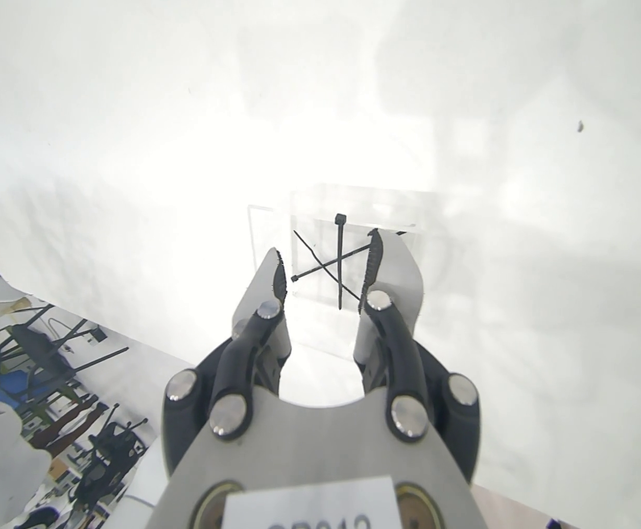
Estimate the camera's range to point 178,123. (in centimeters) 16.9
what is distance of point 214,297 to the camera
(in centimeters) 24.8
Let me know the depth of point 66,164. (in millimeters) 239
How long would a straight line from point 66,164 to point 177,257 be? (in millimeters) 149
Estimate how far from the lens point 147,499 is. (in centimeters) 38.7
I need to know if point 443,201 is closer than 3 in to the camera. Nope
